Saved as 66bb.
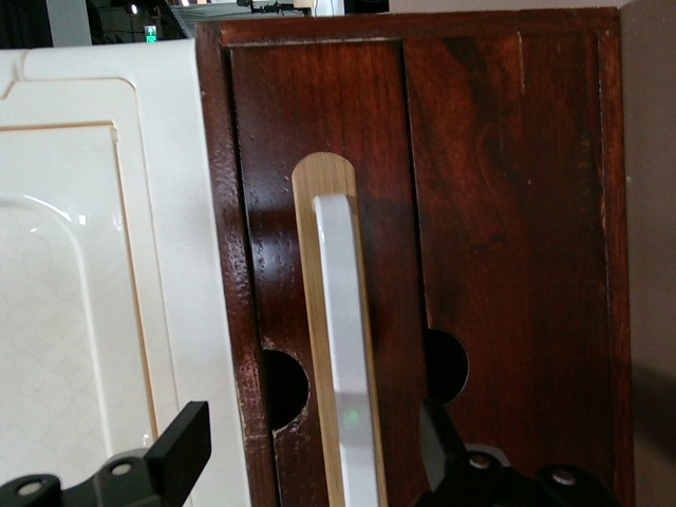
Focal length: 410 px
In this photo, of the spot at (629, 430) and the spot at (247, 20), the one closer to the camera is the spot at (247, 20).
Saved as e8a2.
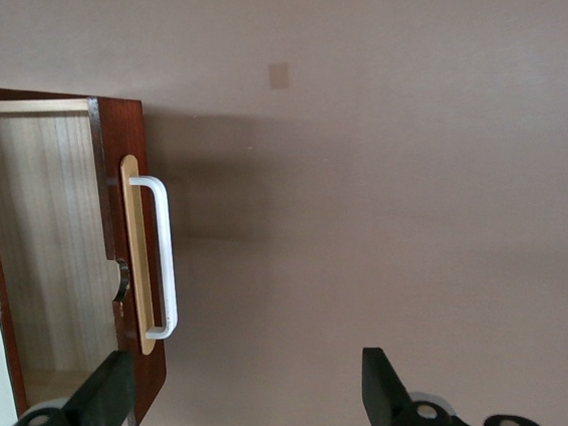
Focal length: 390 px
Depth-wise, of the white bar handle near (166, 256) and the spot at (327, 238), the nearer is the white bar handle near (166, 256).
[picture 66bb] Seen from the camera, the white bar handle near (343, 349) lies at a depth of 16.6 cm.
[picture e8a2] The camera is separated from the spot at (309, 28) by 44.4 cm.
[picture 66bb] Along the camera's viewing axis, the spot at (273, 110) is 18.6 cm out.
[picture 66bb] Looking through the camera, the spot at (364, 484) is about 17.3 cm away.
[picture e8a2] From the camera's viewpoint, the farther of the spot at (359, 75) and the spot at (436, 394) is the spot at (436, 394).
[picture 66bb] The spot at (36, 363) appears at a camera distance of 19.1 cm.
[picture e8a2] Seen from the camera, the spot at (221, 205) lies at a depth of 51.5 cm.
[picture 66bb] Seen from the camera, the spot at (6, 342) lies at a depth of 18.8 cm.
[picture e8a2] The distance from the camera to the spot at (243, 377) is 58.3 cm.
